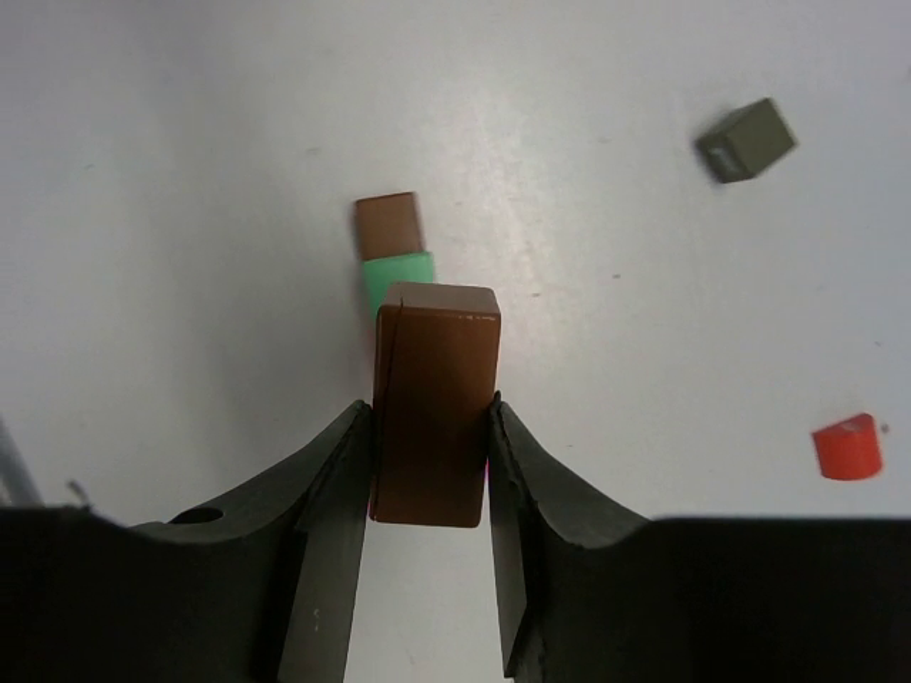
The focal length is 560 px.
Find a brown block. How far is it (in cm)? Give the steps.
Location: (437, 330)
Endpoints: (375, 401), (487, 408)
Size in pixels = √((487 − 375)² + (408 − 401)²) = 112 px
Real size ≈ 2.7 cm
Depth = focal length × real size / size in pixels = 560 × 2.7 / 112 = 13.5 cm
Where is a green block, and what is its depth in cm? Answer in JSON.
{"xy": [409, 266], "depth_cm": 23.9}
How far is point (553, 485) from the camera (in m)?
0.09
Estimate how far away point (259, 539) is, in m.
0.06
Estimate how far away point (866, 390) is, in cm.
33.6
